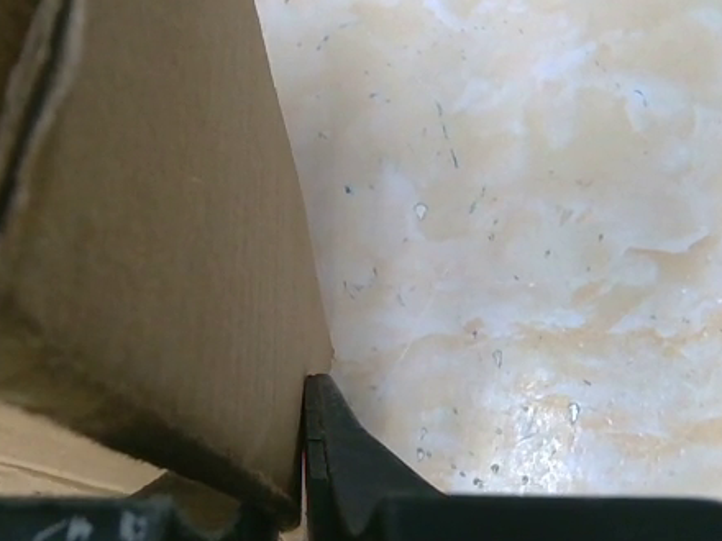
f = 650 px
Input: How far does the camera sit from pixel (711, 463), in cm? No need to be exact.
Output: 21 centimetres or so.
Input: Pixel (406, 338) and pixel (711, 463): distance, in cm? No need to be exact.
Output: Roughly 10 centimetres in a straight line.
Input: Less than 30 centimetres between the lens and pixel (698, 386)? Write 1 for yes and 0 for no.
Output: 1
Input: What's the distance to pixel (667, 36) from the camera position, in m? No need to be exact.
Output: Its depth is about 0.23 metres.
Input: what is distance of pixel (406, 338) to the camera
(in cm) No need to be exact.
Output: Somewhere near 22 centimetres.
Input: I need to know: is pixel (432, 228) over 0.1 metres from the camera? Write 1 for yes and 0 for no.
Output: 1
